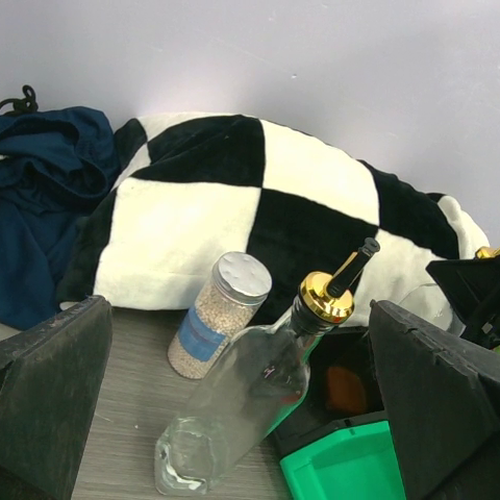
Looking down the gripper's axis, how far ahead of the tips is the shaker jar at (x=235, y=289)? Approx. 15.5 cm
